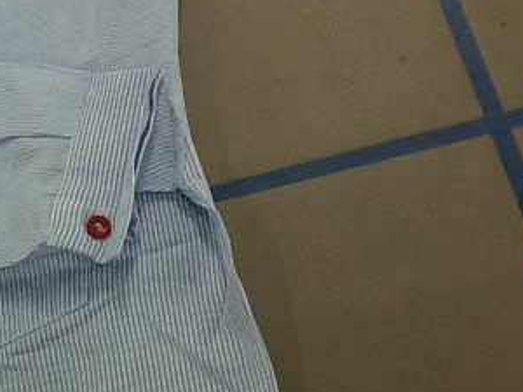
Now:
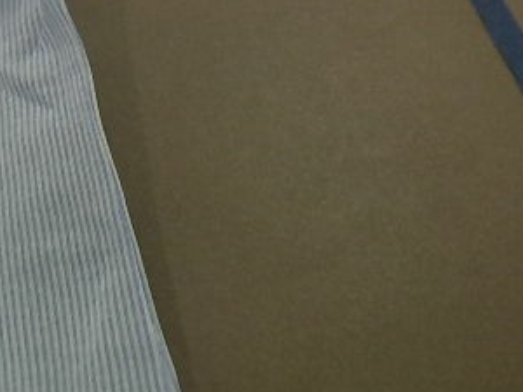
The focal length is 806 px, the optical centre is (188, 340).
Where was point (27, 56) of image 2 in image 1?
[213, 338]
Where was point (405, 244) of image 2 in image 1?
out of view
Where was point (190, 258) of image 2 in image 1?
out of view
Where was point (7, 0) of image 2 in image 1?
[189, 274]
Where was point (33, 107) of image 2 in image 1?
[223, 391]
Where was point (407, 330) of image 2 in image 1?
out of view
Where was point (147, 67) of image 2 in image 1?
[315, 364]
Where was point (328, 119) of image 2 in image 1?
out of view
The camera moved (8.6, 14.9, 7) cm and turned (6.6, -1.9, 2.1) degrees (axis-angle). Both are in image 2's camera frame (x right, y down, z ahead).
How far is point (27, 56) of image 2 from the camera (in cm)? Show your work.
Match in image 1: (213, 338)
Lens distortion: small
Corrected for the turn = (213, 338) rotated by (-6.6, 1.9, -2.1) degrees = (242, 430)
Disparity in y = 430 − 56 = 374 px
Pixels from centre = 430 − 340 = 90 px
Depth = (focal length × move down − pixels from centre × move ahead) / disparity = (806 × 14.9 − 90 × 7) / 374 = (12009.4 − 630) / 374 = 11379.4 / 374 = 30.4 cm
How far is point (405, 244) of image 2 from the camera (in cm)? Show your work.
Match in image 1: out of view, so can't triangulate
Depth by eye ≈ 23.6 cm
